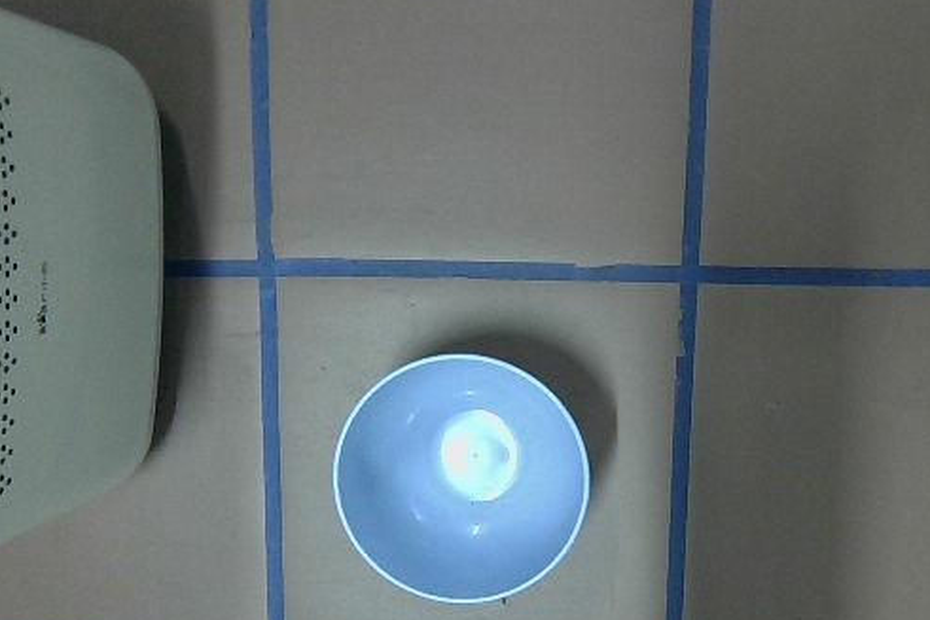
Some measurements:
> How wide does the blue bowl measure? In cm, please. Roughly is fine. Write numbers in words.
thirteen centimetres
